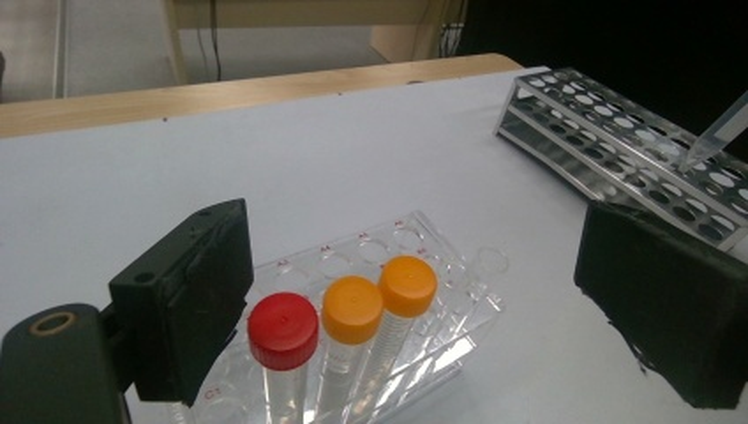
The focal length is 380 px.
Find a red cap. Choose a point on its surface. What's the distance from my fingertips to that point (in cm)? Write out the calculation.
Where the fingertips would meet: at (407, 219), depth ≈ 11.2 cm
Red cap: at (281, 322), depth ≈ 11.2 cm
Forward = object depth − fingertip depth = 11.2 − 11.2 = 0.0 cm
Right of the fingertips ≈ -3.7 cm
Down from the fingertips ≈ 3.0 cm
Straight-line distance = √(forward² + right² + down²) = √(0.0² + (-3.7)² + 3.0²) = 4.8 cm
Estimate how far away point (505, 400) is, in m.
0.235
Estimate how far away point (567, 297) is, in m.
0.300
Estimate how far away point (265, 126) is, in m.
0.403
